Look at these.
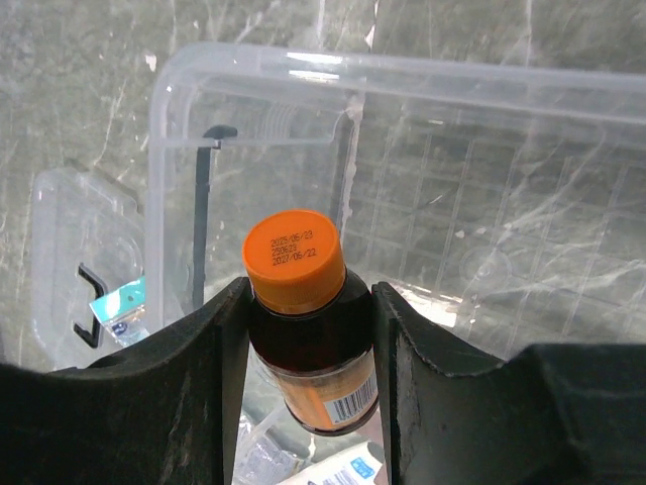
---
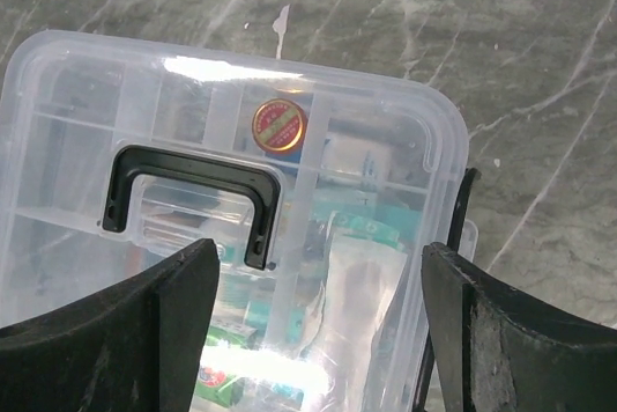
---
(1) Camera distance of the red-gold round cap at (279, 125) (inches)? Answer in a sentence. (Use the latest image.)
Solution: The depth is 7.4 inches.
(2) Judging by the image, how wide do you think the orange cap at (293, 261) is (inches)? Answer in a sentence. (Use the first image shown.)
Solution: My estimate is 1.0 inches.
